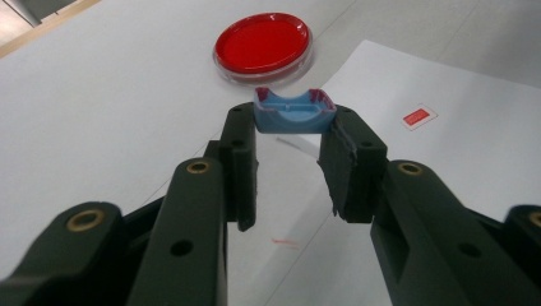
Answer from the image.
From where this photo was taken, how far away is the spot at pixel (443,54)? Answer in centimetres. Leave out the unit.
19.7
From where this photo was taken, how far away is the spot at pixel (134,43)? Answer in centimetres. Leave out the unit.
27.7
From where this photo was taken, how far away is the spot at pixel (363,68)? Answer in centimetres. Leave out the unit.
20.1
